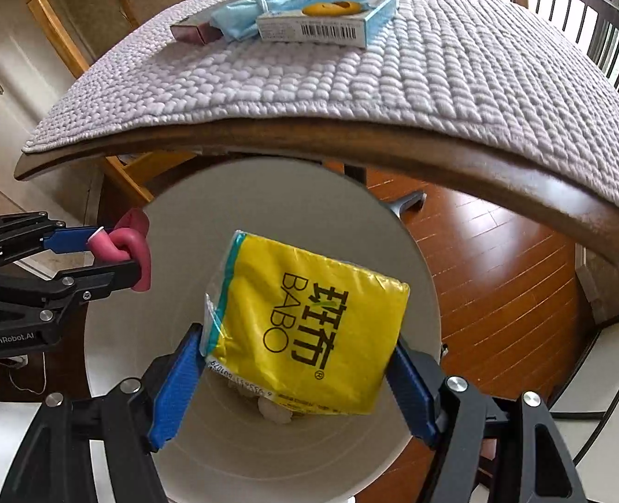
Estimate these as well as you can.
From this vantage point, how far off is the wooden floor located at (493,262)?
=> The wooden floor located at (493,262) sits about 95.1 cm away.
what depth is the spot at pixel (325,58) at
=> Close to 14.5 cm.
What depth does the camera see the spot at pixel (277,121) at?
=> Its depth is about 12.9 cm.
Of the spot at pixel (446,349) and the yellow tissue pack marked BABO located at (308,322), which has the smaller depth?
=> The yellow tissue pack marked BABO located at (308,322), by the look of it.
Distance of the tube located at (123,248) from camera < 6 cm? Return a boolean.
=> false
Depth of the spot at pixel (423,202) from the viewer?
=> Roughly 109.5 cm from the viewpoint.
